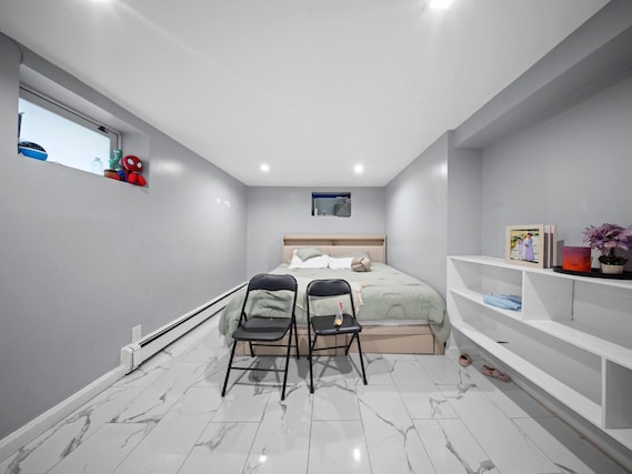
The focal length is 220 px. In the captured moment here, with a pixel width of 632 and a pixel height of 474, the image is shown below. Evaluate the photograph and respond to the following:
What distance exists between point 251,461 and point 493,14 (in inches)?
103

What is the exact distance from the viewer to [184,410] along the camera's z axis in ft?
5.26

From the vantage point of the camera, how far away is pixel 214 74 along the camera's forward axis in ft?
5.12

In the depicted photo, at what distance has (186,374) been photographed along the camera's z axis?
2009 millimetres

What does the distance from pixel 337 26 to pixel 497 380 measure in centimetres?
277

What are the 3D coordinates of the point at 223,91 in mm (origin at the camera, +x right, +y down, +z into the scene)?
(-681, -1108, 1731)

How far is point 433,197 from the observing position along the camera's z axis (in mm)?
2463

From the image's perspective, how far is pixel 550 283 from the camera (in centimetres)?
129

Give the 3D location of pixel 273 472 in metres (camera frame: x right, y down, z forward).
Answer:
(-0.21, 1.23, 1.16)

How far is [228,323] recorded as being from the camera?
2.20 m

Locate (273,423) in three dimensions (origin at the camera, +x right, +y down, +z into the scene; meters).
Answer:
(-0.26, 1.22, 1.45)

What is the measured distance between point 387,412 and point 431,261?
1.63m

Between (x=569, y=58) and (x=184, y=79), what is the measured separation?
2.38 m

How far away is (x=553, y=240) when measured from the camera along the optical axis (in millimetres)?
1272

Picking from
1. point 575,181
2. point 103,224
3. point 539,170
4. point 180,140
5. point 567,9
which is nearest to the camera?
point 567,9

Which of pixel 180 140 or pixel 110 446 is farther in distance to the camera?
pixel 180 140

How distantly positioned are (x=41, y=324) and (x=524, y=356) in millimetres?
3394

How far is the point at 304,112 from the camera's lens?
6.40 ft

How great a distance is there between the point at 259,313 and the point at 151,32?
6.92 ft

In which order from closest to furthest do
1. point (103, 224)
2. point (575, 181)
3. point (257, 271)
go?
point (575, 181) → point (103, 224) → point (257, 271)

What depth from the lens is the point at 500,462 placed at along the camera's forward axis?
111 centimetres

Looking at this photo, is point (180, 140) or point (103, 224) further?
point (180, 140)

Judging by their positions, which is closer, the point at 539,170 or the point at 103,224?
the point at 539,170
